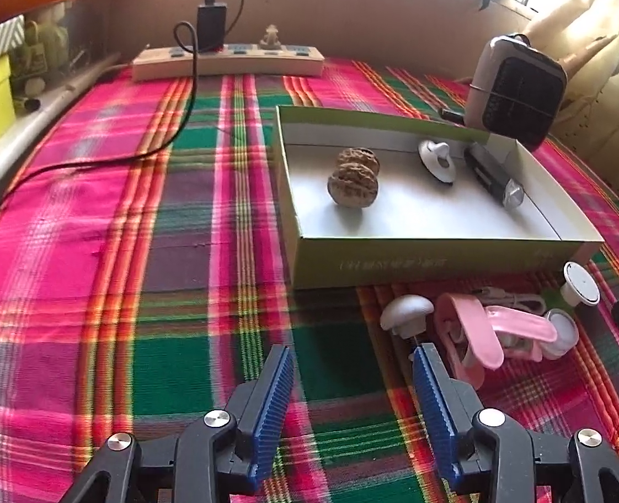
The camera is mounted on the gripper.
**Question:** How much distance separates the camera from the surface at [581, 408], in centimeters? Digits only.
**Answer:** 13.2

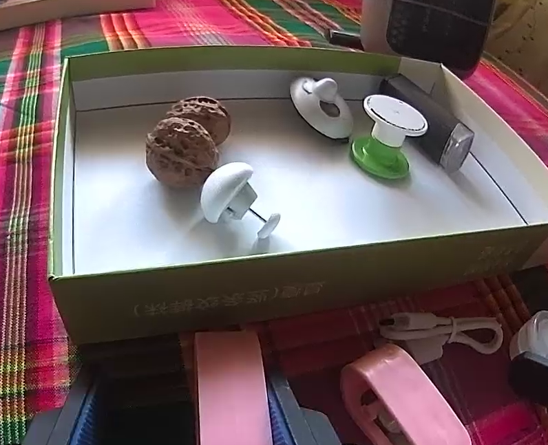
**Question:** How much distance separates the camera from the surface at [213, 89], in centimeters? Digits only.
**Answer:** 22.7

